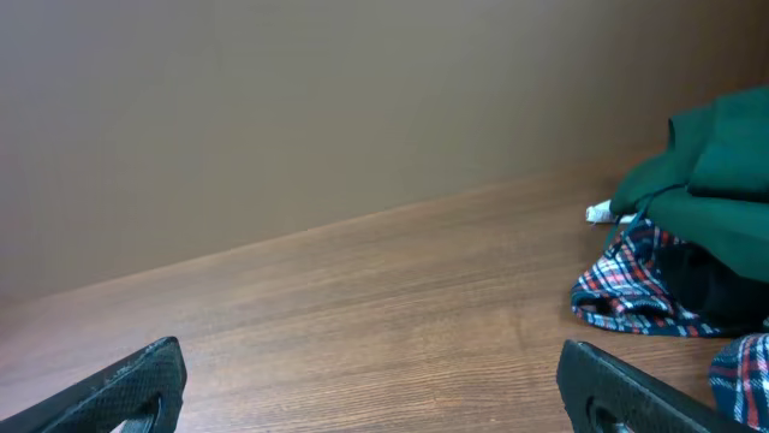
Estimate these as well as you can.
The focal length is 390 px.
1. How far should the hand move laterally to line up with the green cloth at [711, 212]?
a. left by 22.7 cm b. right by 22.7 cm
b.
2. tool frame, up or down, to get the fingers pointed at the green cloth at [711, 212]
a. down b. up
a.
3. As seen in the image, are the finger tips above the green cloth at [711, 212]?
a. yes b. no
b.
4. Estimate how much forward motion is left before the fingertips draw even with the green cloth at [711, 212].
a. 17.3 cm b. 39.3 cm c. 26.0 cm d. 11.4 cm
a.
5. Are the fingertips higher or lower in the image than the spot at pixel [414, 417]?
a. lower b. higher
b.
